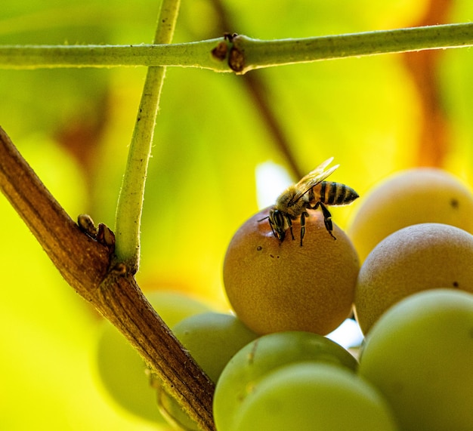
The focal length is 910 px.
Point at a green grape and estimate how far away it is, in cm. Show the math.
Position in the image: (131, 364)
Edges: (115, 401), (171, 293)
Size in pixels = sqrt((171 - 115)^2 + (401 - 293)^2) = 122 px
Real size ≈ 1.9 cm
Depth = focal length * real size / size in pixels = 910 * 1.9 / 122 = 14.2 cm
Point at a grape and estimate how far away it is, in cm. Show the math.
Position in the image: (290, 277)
Edges: (224, 269), (355, 283)
Size in pixels = sqrt((355 - 224)^2 + (283 - 269)^2) = 132 px
Real size ≈ 1.9 cm
Depth = focal length * real size / size in pixels = 910 * 1.9 / 132 = 13.1 cm
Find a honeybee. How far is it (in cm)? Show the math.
Position in the image: (309, 200)
Edges: (270, 226), (340, 183)
Size in pixels = sqrt((340 - 270)^2 + (226 - 183)^2) = 82 px
Real size ≈ 1.4 cm
Depth = focal length * real size / size in pixels = 910 * 1.4 / 82 = 15.5 cm
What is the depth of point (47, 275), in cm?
19.5
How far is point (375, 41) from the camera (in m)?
0.115
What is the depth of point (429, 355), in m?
0.107
